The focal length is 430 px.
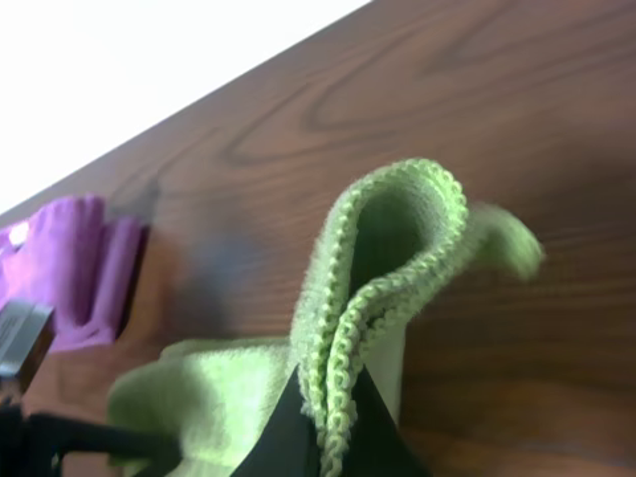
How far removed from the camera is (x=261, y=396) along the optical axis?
218 millimetres

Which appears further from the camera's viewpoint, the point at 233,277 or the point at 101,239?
the point at 101,239

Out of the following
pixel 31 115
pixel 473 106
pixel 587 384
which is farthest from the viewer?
pixel 31 115

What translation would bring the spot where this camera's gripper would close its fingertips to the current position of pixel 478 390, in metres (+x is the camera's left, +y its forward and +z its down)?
(-0.064, 0.077, 0.027)

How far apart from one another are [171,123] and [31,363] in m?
0.319

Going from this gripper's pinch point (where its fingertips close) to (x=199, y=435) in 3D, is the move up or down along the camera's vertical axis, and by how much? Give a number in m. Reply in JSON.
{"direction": "down", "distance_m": 0.075}

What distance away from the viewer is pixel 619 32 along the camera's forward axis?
199mm

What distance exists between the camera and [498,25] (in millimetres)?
248

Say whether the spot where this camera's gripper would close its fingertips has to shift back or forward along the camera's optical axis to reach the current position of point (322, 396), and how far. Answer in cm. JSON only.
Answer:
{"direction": "back", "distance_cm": 1.9}

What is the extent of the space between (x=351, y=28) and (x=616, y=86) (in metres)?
0.213

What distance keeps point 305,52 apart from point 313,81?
4.6cm

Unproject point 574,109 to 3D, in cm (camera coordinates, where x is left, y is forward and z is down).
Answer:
(-11.9, 19.7, -6.0)

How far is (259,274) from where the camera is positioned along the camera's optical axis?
0.931 feet

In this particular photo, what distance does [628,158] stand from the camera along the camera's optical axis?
0.173 metres

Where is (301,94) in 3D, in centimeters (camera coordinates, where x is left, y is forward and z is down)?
(1.3, 34.7, -11.6)

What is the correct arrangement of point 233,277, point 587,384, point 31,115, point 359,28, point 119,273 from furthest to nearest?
1. point 31,115
2. point 119,273
3. point 359,28
4. point 233,277
5. point 587,384

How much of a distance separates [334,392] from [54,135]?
24.90 inches

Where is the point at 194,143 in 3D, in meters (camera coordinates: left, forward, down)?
(0.123, 0.428, -0.094)

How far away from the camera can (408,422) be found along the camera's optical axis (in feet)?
0.603

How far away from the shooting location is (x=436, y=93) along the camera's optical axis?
0.838 feet

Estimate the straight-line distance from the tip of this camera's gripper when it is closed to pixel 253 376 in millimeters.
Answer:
139

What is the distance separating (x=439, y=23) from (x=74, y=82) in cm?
41.9

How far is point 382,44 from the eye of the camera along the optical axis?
30.9 cm

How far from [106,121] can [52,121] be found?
80 millimetres

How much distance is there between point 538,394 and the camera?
0.521 feet

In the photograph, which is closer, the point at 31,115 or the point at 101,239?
the point at 101,239

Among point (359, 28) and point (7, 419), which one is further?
point (359, 28)
